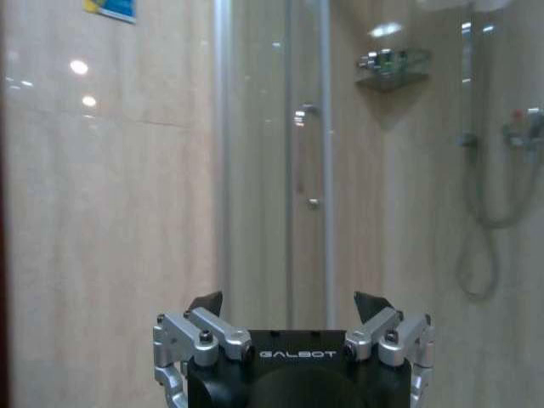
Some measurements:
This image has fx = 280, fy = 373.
Operator: Tell me the distance between the camera and the spot at 129,379.
Robot: 788 mm.
Operator: Need the camera-distance difference: the spot at 369,237 minus the spot at 171,178.
Robot: 472 mm.
Operator: Checking: how far is the spot at 223,184 from the spot at 369,237?
Robot: 760 mm.
